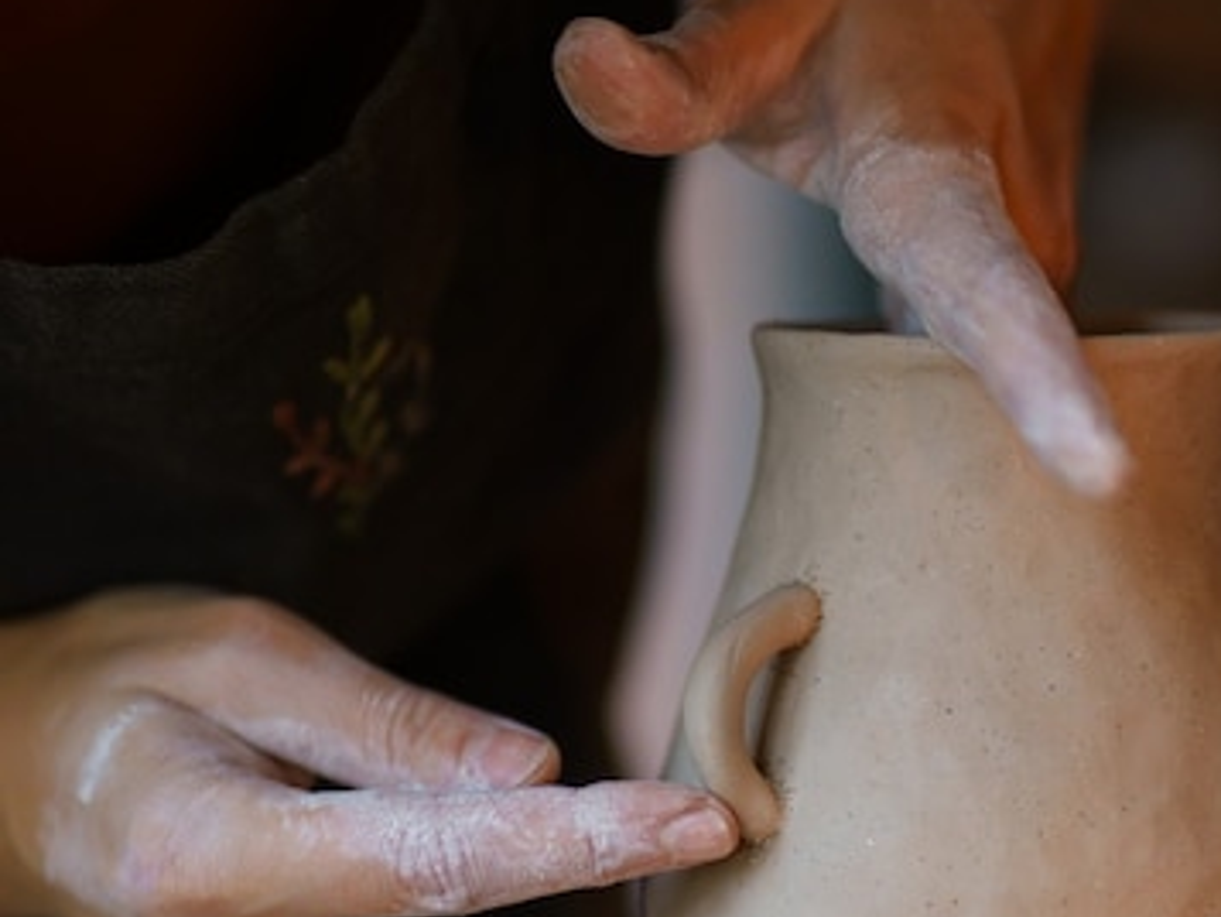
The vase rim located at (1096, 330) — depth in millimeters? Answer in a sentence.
It's roughly 881 millimetres from the lens.

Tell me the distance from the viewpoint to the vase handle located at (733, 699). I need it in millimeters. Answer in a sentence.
It's about 843 millimetres away.

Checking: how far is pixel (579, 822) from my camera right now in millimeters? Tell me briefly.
Maybe 816 millimetres.

